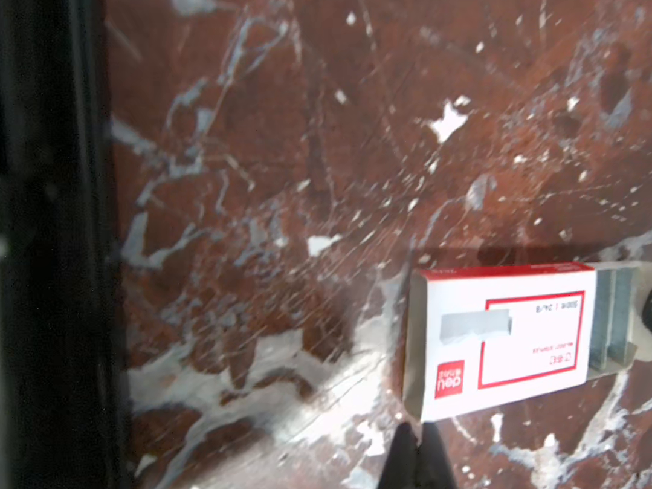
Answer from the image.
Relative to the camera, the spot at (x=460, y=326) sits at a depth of 114mm.
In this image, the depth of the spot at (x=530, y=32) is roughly 116mm.
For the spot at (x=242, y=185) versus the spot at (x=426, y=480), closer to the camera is the spot at (x=426, y=480).
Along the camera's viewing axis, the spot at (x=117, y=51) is 93mm out.
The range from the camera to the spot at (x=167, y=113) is 98mm.
